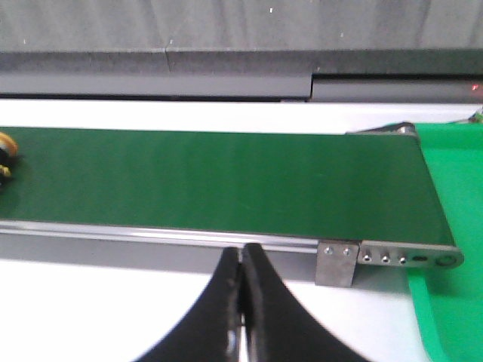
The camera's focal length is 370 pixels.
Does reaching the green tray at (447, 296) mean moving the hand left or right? right
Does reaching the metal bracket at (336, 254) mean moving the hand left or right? right
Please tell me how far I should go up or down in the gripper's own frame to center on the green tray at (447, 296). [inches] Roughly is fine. down: 6 in
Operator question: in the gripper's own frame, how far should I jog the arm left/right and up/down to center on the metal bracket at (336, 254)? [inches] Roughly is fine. right: 3 in, down: 4 in
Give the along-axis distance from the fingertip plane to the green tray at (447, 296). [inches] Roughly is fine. around 7 in
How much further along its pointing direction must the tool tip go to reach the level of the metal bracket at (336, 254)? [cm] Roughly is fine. around 18 cm
